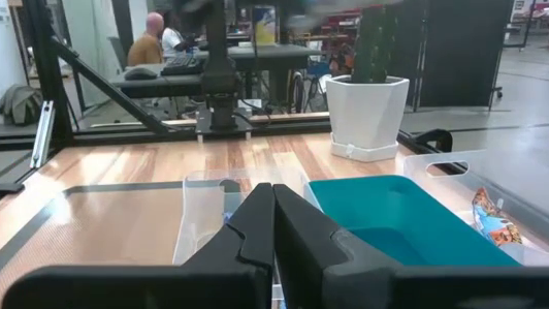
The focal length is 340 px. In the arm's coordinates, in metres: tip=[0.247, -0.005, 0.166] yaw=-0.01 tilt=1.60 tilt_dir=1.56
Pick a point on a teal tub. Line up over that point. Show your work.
Teal tub: at (379, 205)
Spot straight below the gripper: below the image
Offset right in the image ≈ 0.161 m
Offset up in the image ≈ 0.261 m
Image right, in the arm's axes = (cos(yaw), sin(yaw)) = (cos(-0.01), sin(-0.01)) = (1.000, -0.010)
Image up, in the arm's axes = (-sin(yaw), cos(yaw)) = (0.010, 1.000)
Move = offset right × image right + offset up × image up = 0.161 × (1.000, -0.010) + 0.261 × (0.010, 1.000) = (0.164, 0.259) m
Target = tip + move = (0.247, -0.005) + (0.164, 0.259) = (0.411, 0.254) m
Length of the move = √(0.164² + 0.259²) = 0.307 m
Lined up already (within 0.02 m)? 0.307 ≥ 0.02, so no
